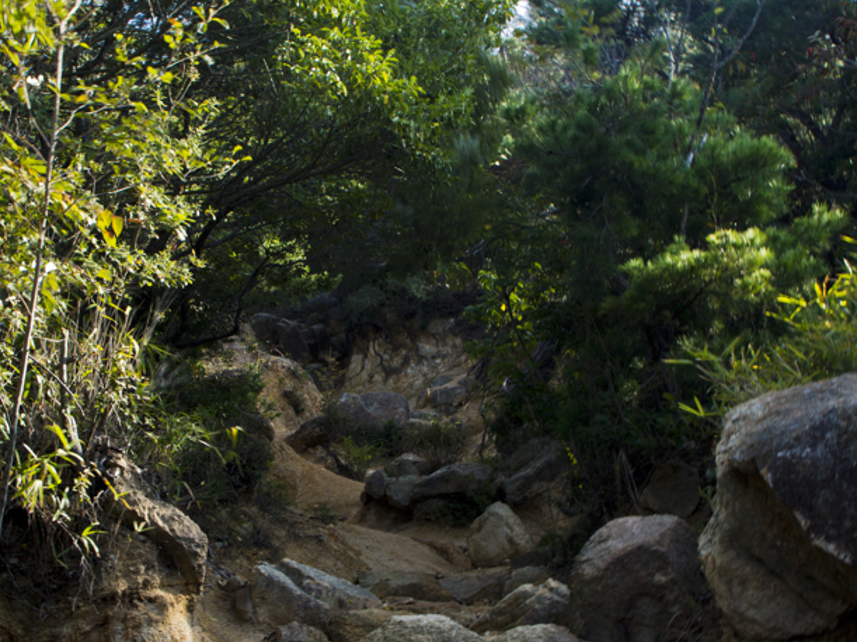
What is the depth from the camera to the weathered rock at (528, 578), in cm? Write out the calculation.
Opposite edges: (502, 587), (548, 570)
Actual size across the line of sight ≈ 40.8 cm
Size in pixels = √((548 - 502)² + (587 - 570)²) = 49 px
Focal length ≈ 980 px
Depth = focal length × actual size / size in pixels = 980 × 40.8 / 49 = 816.0 cm
